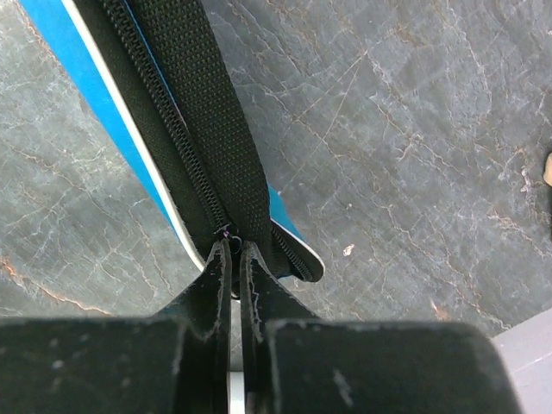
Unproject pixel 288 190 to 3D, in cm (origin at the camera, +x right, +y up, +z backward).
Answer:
(0.8, 1.1, -25.8)

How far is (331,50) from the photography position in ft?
0.78

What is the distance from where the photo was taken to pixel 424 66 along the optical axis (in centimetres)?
25.7

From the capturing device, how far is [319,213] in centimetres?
26.9

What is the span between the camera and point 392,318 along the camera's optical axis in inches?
12.33

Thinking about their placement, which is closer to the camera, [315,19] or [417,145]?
[315,19]

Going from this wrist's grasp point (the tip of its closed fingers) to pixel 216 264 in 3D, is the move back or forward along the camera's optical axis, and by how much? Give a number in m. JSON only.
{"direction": "back", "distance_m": 0.035}

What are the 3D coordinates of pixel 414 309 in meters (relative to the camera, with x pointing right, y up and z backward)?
(0.112, -0.084, -0.315)

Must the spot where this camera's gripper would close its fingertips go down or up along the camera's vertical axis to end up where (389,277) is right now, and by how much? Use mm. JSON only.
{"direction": "down", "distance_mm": 38}

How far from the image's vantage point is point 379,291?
0.988ft

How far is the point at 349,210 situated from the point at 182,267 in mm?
126

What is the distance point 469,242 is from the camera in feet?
1.01

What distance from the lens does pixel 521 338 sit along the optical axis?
35.6 cm

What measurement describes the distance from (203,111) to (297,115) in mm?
122

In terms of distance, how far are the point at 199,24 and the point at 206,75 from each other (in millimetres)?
16

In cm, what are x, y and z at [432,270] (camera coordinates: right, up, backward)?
(12.4, -5.1, -30.8)

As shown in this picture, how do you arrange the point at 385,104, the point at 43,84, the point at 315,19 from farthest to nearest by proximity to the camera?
the point at 385,104 > the point at 315,19 > the point at 43,84

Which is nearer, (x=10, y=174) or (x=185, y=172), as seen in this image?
(x=185, y=172)

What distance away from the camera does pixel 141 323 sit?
0.03 m

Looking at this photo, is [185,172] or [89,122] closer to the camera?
[185,172]

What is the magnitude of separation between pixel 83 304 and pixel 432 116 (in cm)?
27.4

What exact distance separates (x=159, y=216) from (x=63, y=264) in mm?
71

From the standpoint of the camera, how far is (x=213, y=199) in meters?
0.14

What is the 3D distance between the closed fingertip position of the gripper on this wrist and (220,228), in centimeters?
1.2

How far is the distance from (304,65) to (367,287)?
0.564 feet

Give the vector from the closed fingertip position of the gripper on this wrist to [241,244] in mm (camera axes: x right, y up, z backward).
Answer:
(2, 3, 10)

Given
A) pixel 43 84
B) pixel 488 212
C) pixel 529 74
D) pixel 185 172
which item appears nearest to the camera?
pixel 185 172
